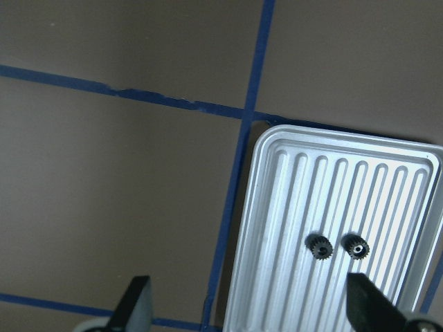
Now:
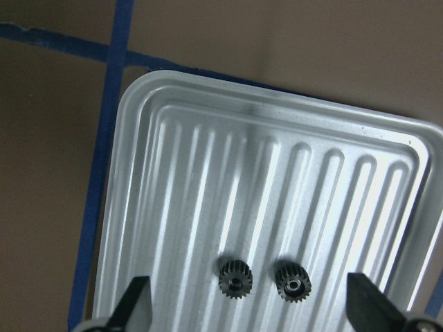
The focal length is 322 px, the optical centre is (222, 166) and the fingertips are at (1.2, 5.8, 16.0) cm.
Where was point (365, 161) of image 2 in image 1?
[400, 169]
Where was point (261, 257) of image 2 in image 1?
[336, 233]
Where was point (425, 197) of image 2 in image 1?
[437, 189]
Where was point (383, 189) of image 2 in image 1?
[411, 186]
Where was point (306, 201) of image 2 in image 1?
[364, 196]
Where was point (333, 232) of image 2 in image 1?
[381, 215]
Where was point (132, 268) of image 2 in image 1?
[254, 245]
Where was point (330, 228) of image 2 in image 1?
[379, 212]
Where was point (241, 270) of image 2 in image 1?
[325, 242]
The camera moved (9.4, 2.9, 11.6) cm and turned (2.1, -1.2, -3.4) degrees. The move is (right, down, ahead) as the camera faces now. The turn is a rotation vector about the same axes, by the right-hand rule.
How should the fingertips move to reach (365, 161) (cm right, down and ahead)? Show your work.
Match in image 1: (400, 169)
Lens distortion: small
Corrected for the turn = (400, 169) rotated by (-2.1, 1.2, 3.4) degrees = (408, 192)
Disparity in x = 408 - 365 = 43 px
Pixels from centre = 408 - 222 = 186 px
Depth = (focal length × move right - pixels from centre × move ahead) / disparity = (322 × 9.4 - 186 × 11.6) / 43 = (3026.8 - 2157.6) / 43 = 869.2 / 43 = 20.2 cm
Right of the camera = (x - centre x) × depth / focal length = (365 - 222) × 20.2 / 322 = 9.0 cm
Down from the camera = (y - centre y) × depth / focal length = (161 - 166) × 20.2 / 322 = -0.3 cm
Offset = (right, down, depth) - fingertips = (9.0, -0.3, 20.2) - (1.2, 5.8, 16.0) = (7.8, -6.1, 4.2) cm
Between the fingers? no
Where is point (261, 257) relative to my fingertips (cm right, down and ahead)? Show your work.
Match in image 1: (336, 233)
Lens distortion: small
Corrected for the turn = (336, 233) rotated by (-2.1, 1.2, 3.4) degrees = (340, 253)
Disparity in x = 340 - 261 = 79 px
Pixels from centre = 340 - 222 = 118 px
Depth = (focal length × move right - pixels from centre × move ahead) / disparity = (322 × 9.4 - 118 × 11.6) / 79 = (3026.8 - 1368.8) / 79 = 1658 / 79 = 21.0 cm
Right of the camera = (x - centre x) × depth / focal length = (261 - 222) × 21.0 / 322 = 2.5 cm
Down from the camera = (y - centre y) × depth / focal length = (257 - 166) × 21.0 / 322 = 5.9 cm
Offset = (right, down, depth) - fingertips = (2.5, 5.9, 21.0) - (1.2, 5.8, 16.0) = (1.3, 0.1, 5.0) cm
Between the fingers? no
